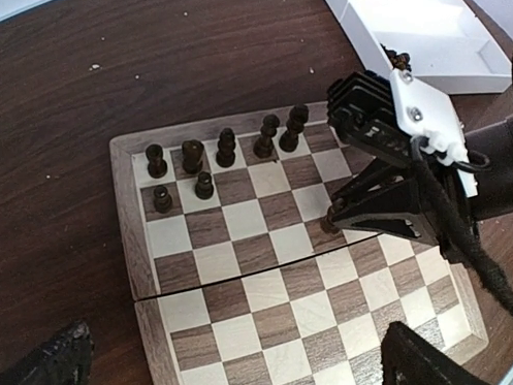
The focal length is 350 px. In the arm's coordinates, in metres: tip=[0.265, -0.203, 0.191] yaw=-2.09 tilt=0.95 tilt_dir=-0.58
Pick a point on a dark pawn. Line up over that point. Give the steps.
Dark pawn: at (262, 148)
Going straight down, the gripper lands at: (217, 346)
Gap right in the picture ≈ 0.032 m
Gap up in the picture ≈ 0.159 m
Picture right, in the arm's axes = (cos(yaw), sin(yaw)) = (cos(-2.09), sin(-2.09)) = (-0.496, -0.868)
Picture up, in the arm's axes = (-sin(yaw), cos(yaw)) = (0.868, -0.496)
Move = gap right × picture right + gap up × picture up = 0.032 × (-0.496, -0.868) + 0.159 × (0.868, -0.496) = (0.122, -0.107) m
Target = tip + move = (0.265, -0.203) + (0.122, -0.107) = (0.387, -0.310) m
Distance to move = √(0.122² + (-0.107)²) = 0.162 m
Lined up before moving (within 0.02 m)? 0.162 ≥ 0.02, so no
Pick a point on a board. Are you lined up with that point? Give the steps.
Board: at (262, 308)
Going straight down, the gripper lands at: (217, 346)
Gap right in the picture ≈ 0.032 m
Gap up in the picture ≈ 0.030 m
Picture right, in the arm's axes = (cos(yaw), sin(yaw)) = (cos(-2.09), sin(-2.09)) = (-0.496, -0.868)
Picture up, in the arm's axes = (-sin(yaw), cos(yaw)) = (0.868, -0.496)
Move = gap right × picture right + gap up × picture up = 0.032 × (-0.496, -0.868) + 0.030 × (0.868, -0.496) = (0.010, -0.043) m
Target = tip + move = (0.265, -0.203) + (0.010, -0.043) = (0.275, -0.246) m
Distance to move = √(0.010² + (-0.043)²) = 0.044 m
Lined up (within 0.02 m)? 0.044 ≥ 0.02, so no
